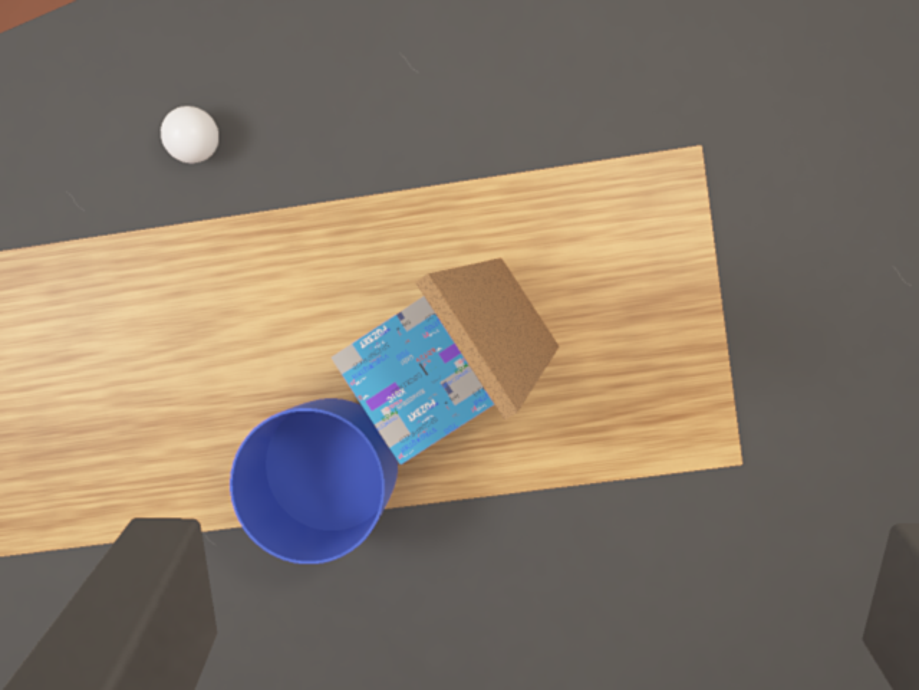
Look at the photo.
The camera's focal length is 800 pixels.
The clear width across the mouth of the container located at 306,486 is 10 cm.
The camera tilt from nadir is 4°.
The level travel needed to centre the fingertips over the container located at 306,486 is 16 cm.
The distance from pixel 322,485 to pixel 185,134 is 27 cm.
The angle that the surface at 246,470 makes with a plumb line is 1°.
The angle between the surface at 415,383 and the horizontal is 0°.
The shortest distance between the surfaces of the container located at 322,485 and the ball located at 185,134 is 19 cm.
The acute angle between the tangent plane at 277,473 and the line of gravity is 90°.
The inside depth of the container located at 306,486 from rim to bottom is 7 cm.
